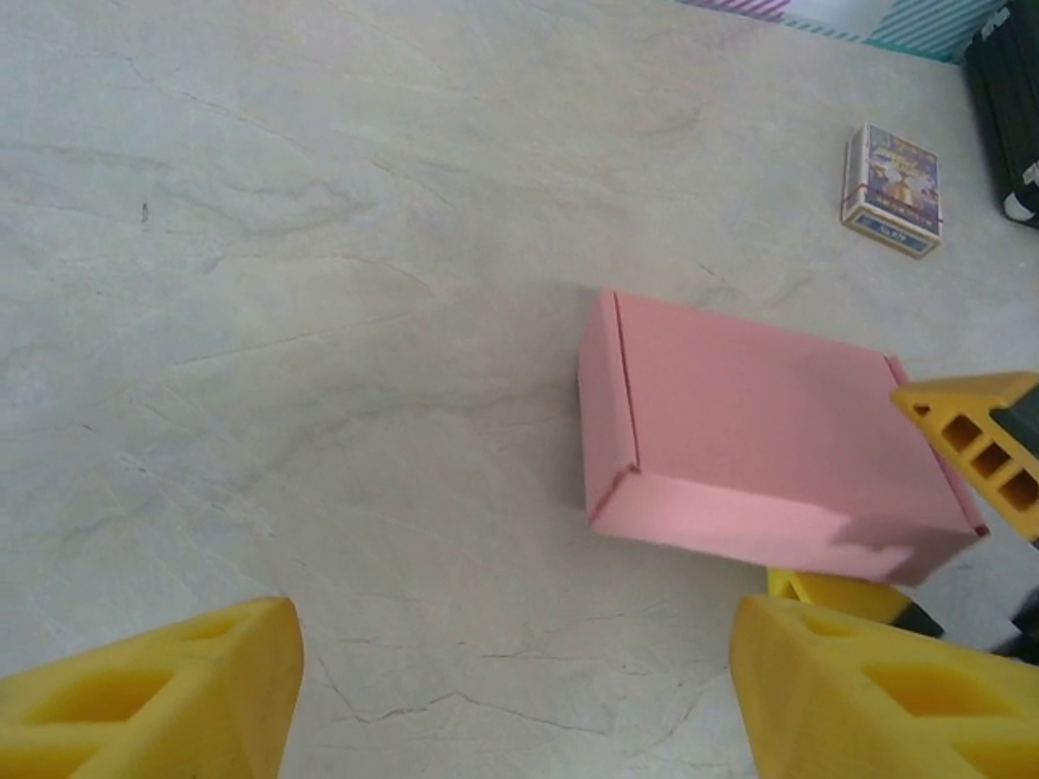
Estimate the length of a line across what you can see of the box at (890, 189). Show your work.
True span ≈ 6.5 cm
Edges: (846, 169), (940, 212)
Apparent span = √((940 − 846)² + (212 − 169)²) = 103 px
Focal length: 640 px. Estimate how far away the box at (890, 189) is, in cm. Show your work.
Distance from the camera = focal length × true span ÷ apparent span = 640 × 6.5 ÷ 103 = 40.4 cm
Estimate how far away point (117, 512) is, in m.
0.236
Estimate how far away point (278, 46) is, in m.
0.362
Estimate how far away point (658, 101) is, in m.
0.422
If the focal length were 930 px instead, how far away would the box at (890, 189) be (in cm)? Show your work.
Distance from the camera = focal length × true span ÷ apparent span = 930 × 6.5 ÷ 103 = 58.7 cm
